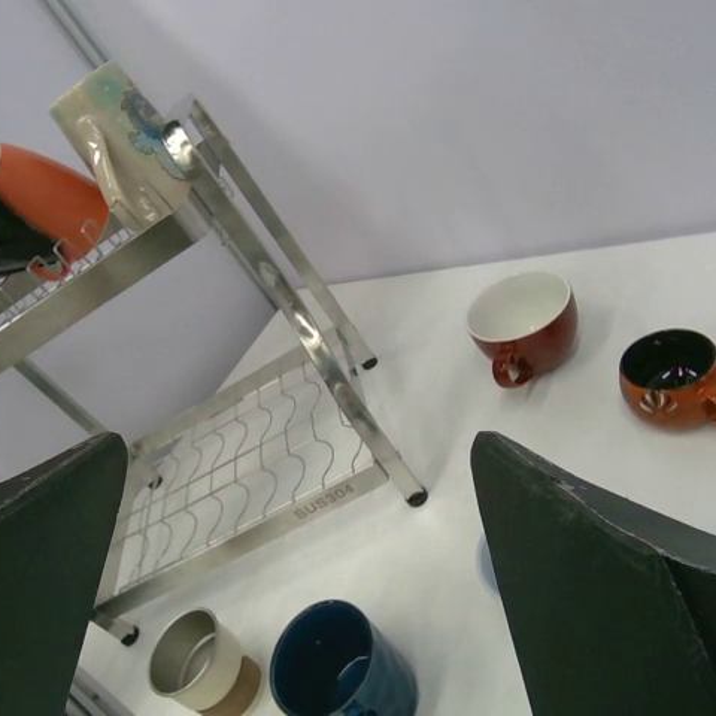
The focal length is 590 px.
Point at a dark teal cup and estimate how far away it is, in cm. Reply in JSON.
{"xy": [336, 667], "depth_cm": 48.7}
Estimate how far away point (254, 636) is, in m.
0.588
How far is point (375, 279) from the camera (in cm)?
100.0
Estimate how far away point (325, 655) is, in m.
0.480
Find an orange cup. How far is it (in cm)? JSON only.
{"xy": [61, 202], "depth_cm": 53.3}
